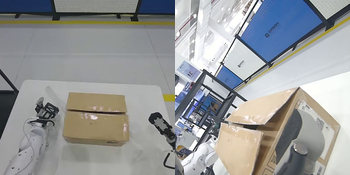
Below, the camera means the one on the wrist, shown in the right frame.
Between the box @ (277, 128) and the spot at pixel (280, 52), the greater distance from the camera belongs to the spot at pixel (280, 52).
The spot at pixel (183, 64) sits 11 ft from the camera.
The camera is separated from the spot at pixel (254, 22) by 9 ft.
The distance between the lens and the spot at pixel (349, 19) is 6 ft.
